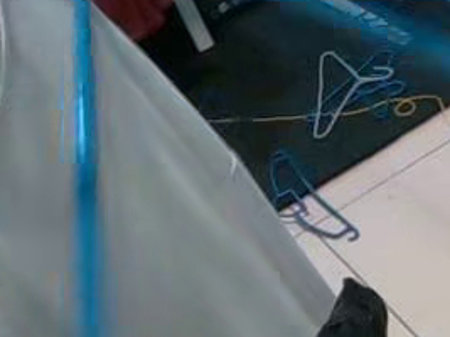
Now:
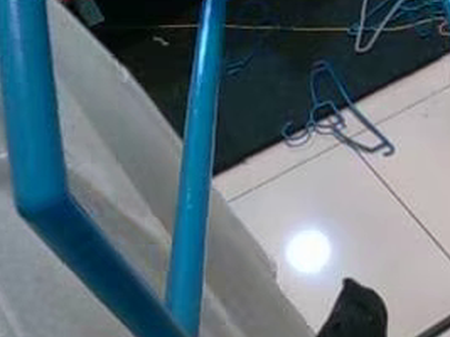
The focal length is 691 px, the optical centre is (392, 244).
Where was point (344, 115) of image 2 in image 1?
[307, 202]
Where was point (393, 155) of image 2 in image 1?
[358, 240]
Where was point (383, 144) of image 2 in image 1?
[347, 229]
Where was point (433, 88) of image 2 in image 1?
[393, 170]
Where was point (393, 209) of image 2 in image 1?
hidden
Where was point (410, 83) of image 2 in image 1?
[370, 166]
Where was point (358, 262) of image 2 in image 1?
out of view
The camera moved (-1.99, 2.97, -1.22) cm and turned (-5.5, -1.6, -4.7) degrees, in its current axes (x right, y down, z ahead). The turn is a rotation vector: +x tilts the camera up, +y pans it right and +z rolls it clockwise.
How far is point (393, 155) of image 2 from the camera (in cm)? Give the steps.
In image 1: (358, 240)
Lens distortion: small
With the camera's turn undone = (358, 240) rotated by (5.5, 1.6, 4.7) degrees = (380, 172)
Parallax in y = 172 − 155 = 17 px
Pixels from centre = 172 − 244 = -72 px
Depth = (focal length × move down − pixels from centre × move ahead) ÷ parallax = (691 × 2.97 − (-72) × (-1.22)) ÷ 17 = (2052.27 − 87.84) ÷ 17 = 1964.43 ÷ 17 = 115.6 cm
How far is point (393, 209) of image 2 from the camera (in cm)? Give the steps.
In image 1: hidden, so can't triangulate
Depth by eye ≈ 106.6 cm
